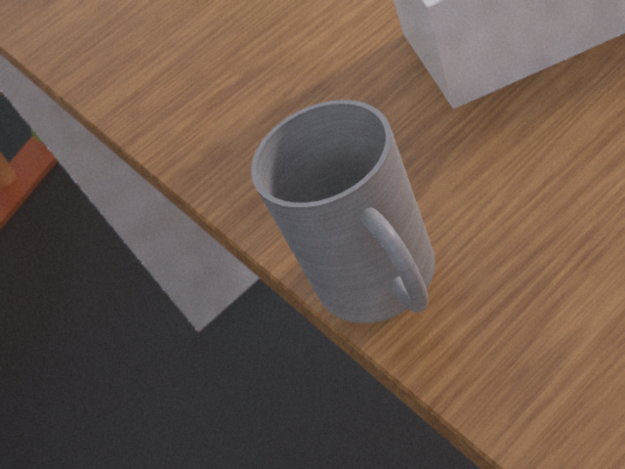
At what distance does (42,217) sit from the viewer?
7.166 feet

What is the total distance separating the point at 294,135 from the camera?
433 millimetres

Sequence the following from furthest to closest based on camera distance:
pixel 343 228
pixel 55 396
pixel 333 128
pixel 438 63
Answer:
pixel 55 396, pixel 438 63, pixel 333 128, pixel 343 228

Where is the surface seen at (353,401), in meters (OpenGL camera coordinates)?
(0.079, -0.323, -1.477)

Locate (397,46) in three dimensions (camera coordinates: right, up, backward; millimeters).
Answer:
(69, 152, -614)

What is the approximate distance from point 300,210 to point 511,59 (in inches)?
9.16

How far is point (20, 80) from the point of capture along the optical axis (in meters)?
1.210

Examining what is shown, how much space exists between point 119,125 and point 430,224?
32.4cm

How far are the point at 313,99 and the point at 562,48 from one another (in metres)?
0.191

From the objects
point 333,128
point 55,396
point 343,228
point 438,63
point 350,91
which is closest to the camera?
point 343,228

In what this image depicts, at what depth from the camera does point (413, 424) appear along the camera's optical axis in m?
1.404

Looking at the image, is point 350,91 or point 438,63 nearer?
point 438,63

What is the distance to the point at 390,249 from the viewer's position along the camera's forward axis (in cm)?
37.1

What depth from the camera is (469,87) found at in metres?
0.535

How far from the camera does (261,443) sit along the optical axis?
1.485m

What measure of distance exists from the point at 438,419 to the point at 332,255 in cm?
10.3

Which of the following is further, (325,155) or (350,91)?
(350,91)

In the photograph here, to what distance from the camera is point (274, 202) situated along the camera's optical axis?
38.7cm

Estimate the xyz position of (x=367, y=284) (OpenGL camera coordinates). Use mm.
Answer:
(31, -28, -425)

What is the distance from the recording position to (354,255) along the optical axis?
0.405 m

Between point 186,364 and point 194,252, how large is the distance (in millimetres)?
259

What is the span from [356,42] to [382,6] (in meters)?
0.048
